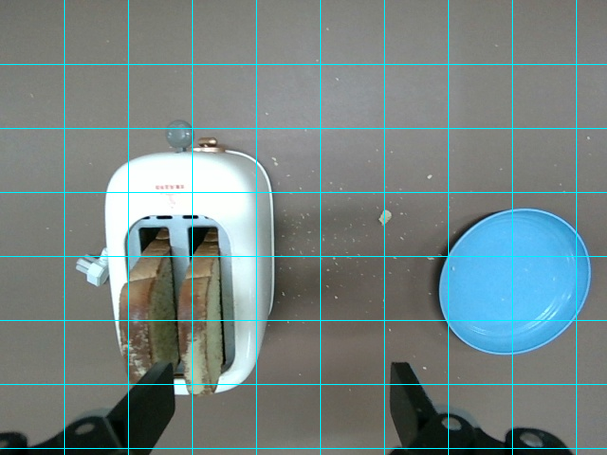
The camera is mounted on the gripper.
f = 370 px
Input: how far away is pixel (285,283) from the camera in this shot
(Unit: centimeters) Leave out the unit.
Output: 48.6
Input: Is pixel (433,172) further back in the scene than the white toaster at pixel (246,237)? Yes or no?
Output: Yes
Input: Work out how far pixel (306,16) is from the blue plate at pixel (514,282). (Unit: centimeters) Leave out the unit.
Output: 42.7
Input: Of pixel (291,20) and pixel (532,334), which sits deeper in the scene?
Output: pixel (532,334)
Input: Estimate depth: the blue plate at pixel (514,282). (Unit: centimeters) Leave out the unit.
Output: 48.8
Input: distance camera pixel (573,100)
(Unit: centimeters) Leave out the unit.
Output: 44.8
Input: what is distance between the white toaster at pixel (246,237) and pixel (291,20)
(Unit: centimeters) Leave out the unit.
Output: 27.4
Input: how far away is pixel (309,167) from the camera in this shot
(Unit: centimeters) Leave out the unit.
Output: 45.6
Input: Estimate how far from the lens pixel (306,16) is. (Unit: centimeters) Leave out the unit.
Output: 42.2
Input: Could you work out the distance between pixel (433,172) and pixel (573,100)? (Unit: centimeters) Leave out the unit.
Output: 19.2
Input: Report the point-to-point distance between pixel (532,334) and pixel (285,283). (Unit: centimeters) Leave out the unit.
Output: 34.2
